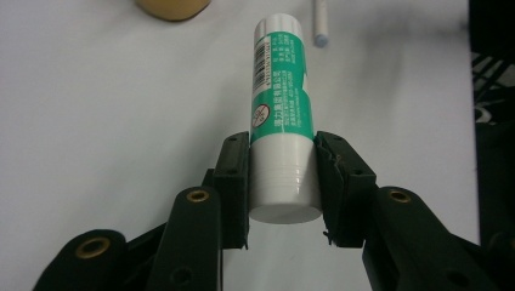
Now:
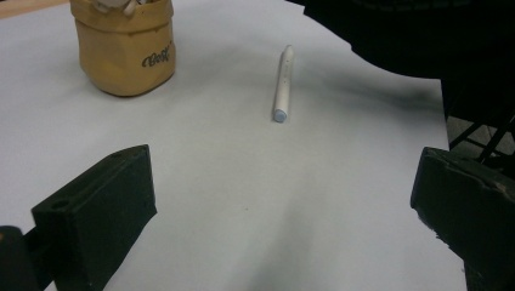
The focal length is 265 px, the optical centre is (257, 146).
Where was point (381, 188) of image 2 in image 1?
[413, 107]
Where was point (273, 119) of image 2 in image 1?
[315, 44]
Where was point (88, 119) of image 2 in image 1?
[146, 43]
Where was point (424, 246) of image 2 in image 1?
[447, 152]
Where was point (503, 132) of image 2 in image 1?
[507, 65]
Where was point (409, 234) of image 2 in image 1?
[436, 143]
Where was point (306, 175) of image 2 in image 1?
[349, 95]
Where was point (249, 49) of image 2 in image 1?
out of view
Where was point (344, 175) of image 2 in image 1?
[381, 95]
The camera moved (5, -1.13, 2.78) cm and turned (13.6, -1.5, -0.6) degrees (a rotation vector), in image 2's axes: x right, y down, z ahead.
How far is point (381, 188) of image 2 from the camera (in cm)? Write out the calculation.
Match in image 1: (413, 107)
Lens distortion: small
Corrected for the turn = (413, 107) rotated by (-13.6, 1.5, 0.6) degrees = (422, 172)
Parallax in x = 422 − 381 = 41 px
Pixels from centre = 422 − 257 = 165 px
Depth = (focal length × move right − pixels from centre × move ahead) / parallax = (265 × 5 − 165 × 2.78) / 41 = (1325 − 458.7) / 41 = 866.3 / 41 = 21.1 cm
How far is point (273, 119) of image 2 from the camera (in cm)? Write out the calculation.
Match in image 1: (315, 44)
Lens distortion: small
Corrected for the turn = (315, 44) rotated by (-13.6, 1.5, 0.6) degrees = (319, 112)
Parallax in x = 319 − 273 = 46 px
Pixels from centre = 319 − 257 = 62 px
Depth = (focal length × move right − pixels from centre × move ahead) / parallax = (265 × 5 − 62 × 2.78) / 46 = (1325 − 172.36) / 46 = 1152.64 / 46 = 25.1 cm
